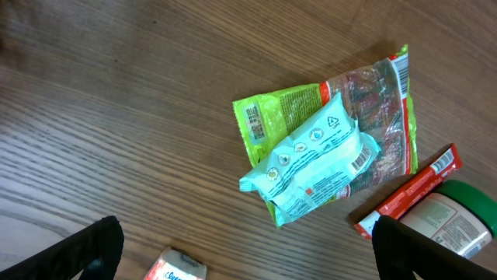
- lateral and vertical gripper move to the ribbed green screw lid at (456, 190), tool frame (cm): right by 23.2, down by 10.0
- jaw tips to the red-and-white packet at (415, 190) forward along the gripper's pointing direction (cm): 16.6
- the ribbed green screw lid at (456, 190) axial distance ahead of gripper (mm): 156
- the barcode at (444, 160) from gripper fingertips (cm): 30.4
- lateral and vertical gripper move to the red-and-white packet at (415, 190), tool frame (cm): right by 19.4, down by 10.8
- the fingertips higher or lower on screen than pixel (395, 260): higher
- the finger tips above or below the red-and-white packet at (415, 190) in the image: below
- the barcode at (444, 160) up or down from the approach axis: down
